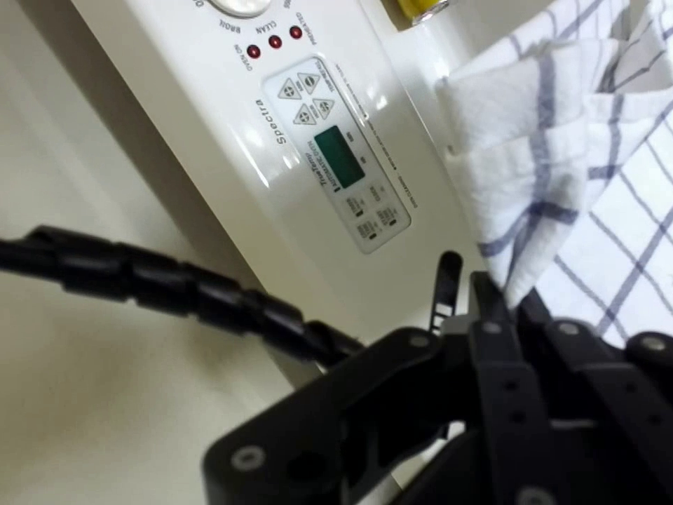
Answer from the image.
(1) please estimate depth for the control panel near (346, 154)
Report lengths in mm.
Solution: ~393 mm
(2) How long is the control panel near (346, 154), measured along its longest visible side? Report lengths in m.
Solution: ~0.15 m
